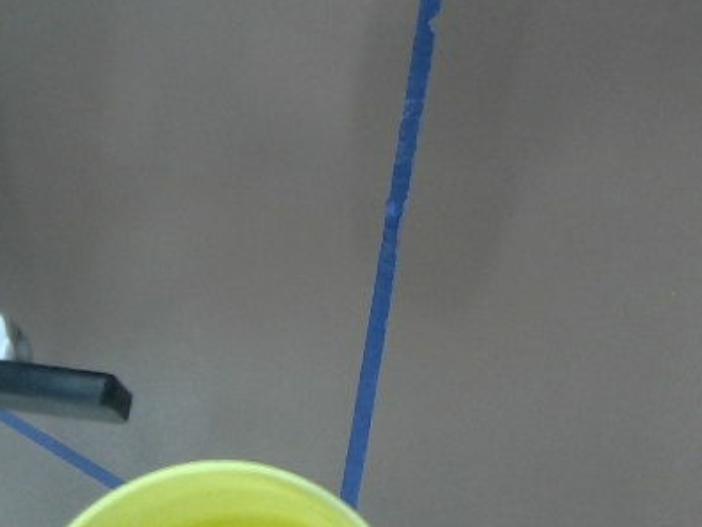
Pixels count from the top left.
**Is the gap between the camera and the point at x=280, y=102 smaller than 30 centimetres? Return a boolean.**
False

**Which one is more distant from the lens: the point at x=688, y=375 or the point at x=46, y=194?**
The point at x=46, y=194

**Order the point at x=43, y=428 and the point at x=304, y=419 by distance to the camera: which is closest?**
The point at x=304, y=419

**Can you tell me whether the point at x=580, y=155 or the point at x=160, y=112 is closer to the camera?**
The point at x=580, y=155

